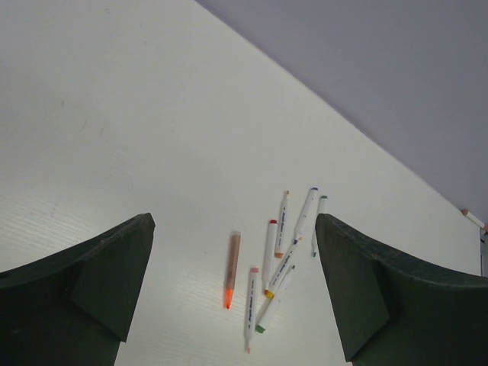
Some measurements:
[INFO] fingers to the pens located at (277, 255) forward along the gripper's axis: 5.0 in
[INFO] gripper lateral delta to the pens located at (277, 255): right: 2.1 in
